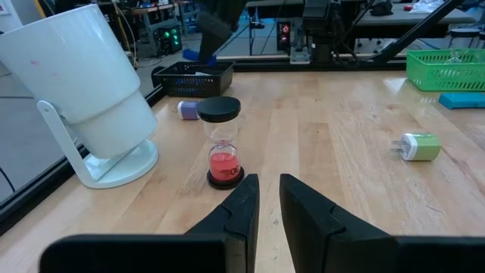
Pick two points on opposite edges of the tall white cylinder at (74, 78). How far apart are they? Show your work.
Physical span ≈ 18.4 cm
Endpoints: (41, 20), (134, 180)
Span in pixels = √((134 - 41)² + (180 - 20)²) = 185 px
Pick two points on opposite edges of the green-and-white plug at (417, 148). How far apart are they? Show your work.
Physical span ≈ 3.3 cm
Endpoints: (417, 133), (417, 161)
Span in pixels = 161 - 133 = 28 px
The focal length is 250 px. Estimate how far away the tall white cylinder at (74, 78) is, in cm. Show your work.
Depth = focal length × physical span / span in pixels = 250 × 18.4 / 185 = 24.9 cm
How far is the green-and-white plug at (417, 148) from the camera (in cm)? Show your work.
Depth = focal length × physical span / span in pixels = 250 × 3.3 / 28 = 29.5 cm
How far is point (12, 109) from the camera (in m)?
2.57
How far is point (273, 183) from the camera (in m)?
0.28
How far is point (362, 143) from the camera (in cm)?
34.3
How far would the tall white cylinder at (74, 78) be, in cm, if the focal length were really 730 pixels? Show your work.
Depth = focal length × physical span / span in pixels = 730 × 18.4 / 185 = 72.6 cm
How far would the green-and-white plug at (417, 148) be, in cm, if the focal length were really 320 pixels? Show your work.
Depth = focal length × physical span / span in pixels = 320 × 3.3 / 28 = 37.7 cm
